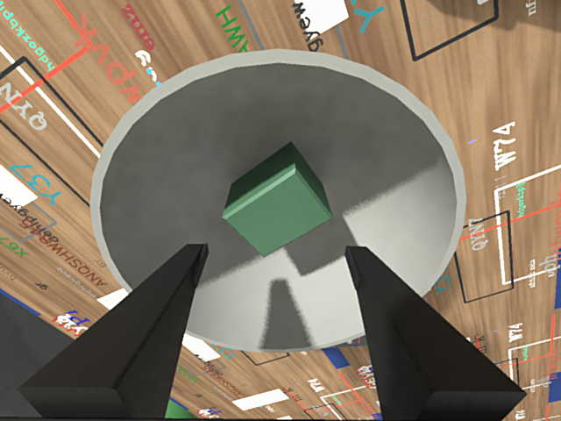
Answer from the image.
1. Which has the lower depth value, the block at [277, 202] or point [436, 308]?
the block at [277, 202]
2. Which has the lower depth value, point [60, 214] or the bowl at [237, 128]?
the bowl at [237, 128]
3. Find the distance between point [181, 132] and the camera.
~10.5 cm
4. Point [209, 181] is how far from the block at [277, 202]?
~4.6 cm
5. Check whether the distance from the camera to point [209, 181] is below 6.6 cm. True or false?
false
